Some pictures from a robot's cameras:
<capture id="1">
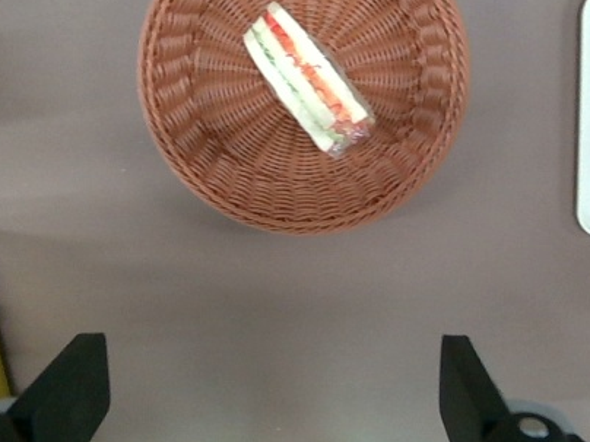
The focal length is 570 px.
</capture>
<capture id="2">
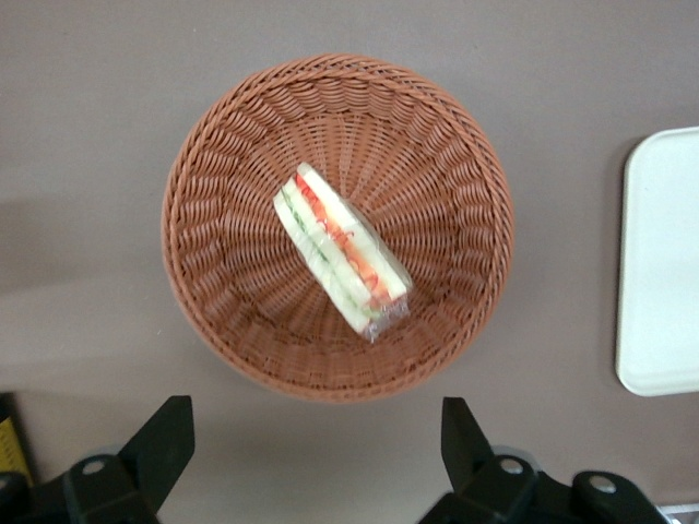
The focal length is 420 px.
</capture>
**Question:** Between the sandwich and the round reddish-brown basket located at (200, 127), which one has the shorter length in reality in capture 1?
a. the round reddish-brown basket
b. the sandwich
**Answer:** b

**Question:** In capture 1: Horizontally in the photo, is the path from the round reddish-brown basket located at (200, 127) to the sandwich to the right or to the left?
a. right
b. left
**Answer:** a

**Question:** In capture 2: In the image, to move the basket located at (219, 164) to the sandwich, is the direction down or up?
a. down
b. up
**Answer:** a

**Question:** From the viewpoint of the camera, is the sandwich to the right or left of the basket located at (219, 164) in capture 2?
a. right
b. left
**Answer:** a

